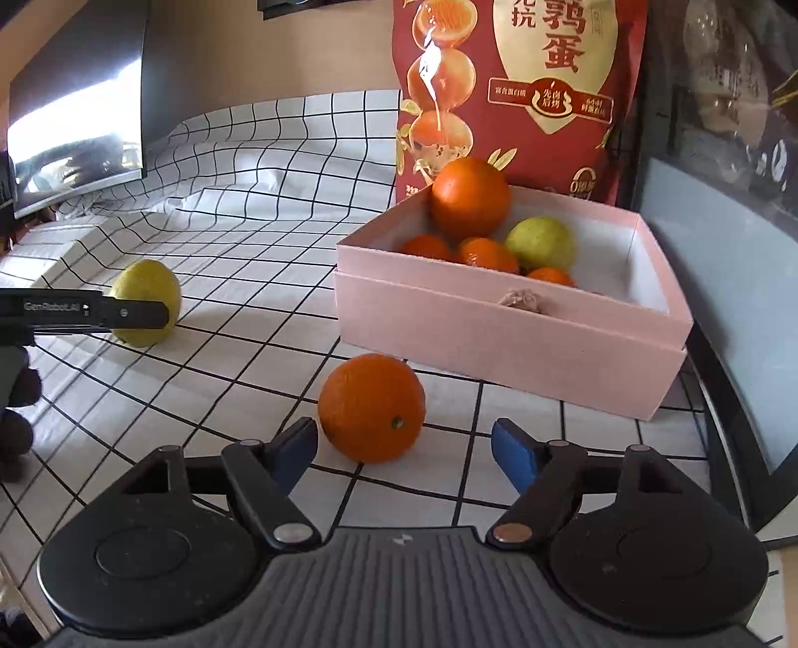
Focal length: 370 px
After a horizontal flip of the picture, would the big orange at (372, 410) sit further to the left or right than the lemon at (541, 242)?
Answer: Right
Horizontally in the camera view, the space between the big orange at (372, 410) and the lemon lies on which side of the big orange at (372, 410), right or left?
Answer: Right
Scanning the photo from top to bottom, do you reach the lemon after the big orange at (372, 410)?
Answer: No
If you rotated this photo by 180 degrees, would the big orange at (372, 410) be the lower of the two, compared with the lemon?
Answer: No
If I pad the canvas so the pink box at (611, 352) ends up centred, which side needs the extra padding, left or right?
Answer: Right
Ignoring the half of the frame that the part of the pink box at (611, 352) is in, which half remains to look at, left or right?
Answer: Left
